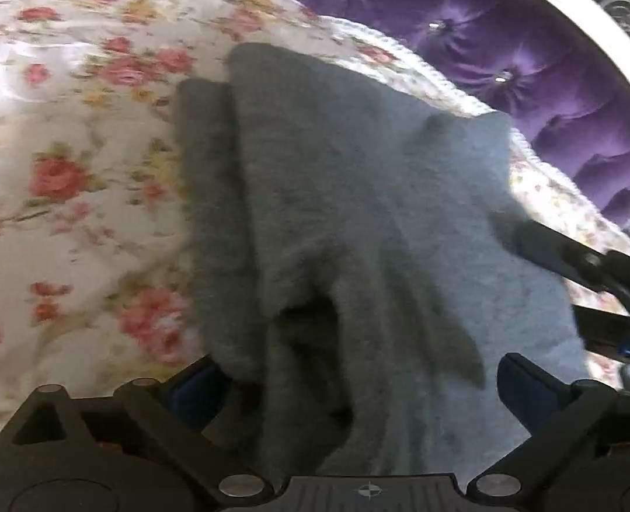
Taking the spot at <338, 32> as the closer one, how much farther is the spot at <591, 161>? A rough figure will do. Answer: 14 cm more distance.
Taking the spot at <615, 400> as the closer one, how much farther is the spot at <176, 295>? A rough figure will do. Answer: 7 cm more distance.
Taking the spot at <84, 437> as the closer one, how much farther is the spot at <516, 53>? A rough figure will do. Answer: 30 cm more distance.
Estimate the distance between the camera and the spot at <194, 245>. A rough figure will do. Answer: I'd say 16 cm.
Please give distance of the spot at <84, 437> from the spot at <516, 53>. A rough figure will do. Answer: Just about 45 cm.
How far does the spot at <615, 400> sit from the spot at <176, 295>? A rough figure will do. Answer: Around 13 cm, point to point.
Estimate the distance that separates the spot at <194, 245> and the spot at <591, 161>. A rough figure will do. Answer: 51 cm or so.
